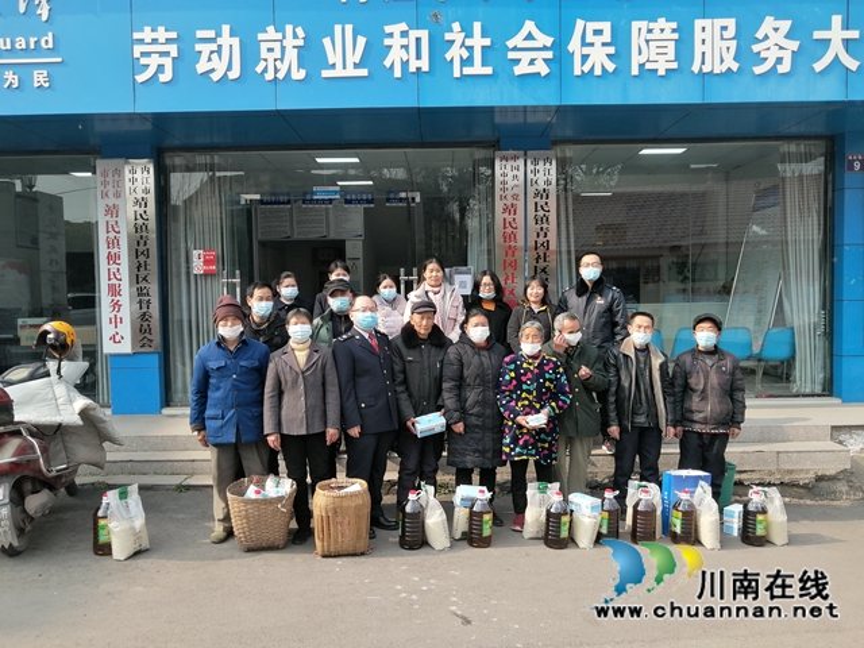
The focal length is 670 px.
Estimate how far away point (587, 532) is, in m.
4.360
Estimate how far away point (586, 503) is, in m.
4.304
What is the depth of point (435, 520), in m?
4.380
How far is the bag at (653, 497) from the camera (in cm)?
460.4
